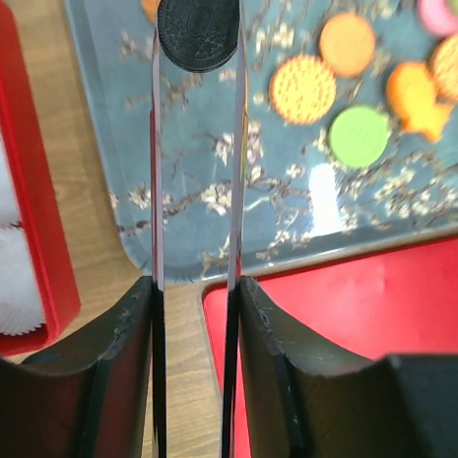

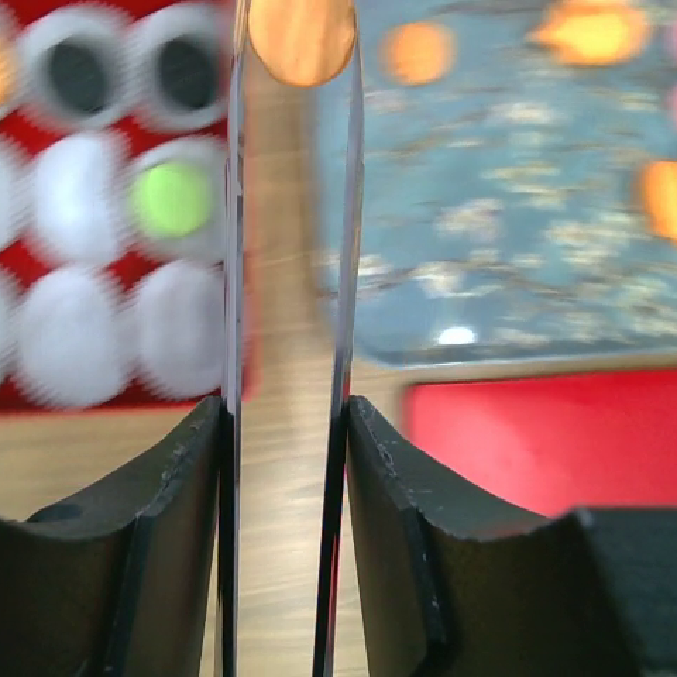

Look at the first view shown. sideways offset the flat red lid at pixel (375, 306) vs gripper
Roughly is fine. Best guess: 15cm right.
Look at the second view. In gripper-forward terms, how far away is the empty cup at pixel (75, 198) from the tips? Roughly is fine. Around 20cm forward.
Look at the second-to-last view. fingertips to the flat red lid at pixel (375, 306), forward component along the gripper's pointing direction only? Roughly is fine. That'd be 8cm.
